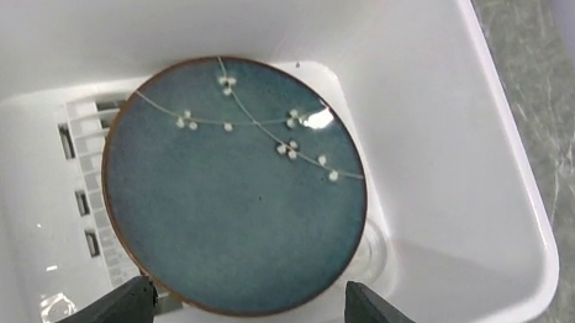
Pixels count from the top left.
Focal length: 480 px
What is the lateral distance, with direction, from the gripper tips to the teal plate near (236, 184)?
=> left: 2.3 cm
Check whether the white plastic bin near (11, 38) sits less than 60 cm away from the jaw tips.
=> yes
how far forward must the claw go to be level with the teal plate near (236, 184)
=> 20.0 cm
